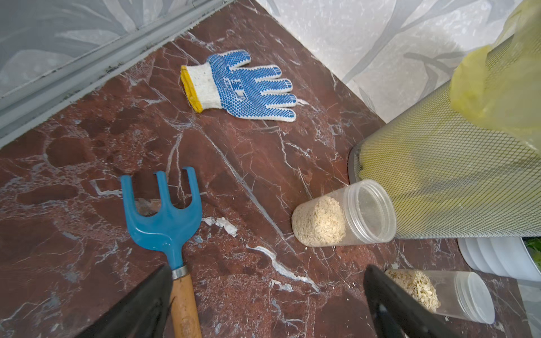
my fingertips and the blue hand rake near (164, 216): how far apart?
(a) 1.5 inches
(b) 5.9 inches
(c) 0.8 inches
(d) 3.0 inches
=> (b) 5.9 inches
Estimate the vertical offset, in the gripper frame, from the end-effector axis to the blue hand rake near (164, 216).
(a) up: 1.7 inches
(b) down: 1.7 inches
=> (b) down: 1.7 inches
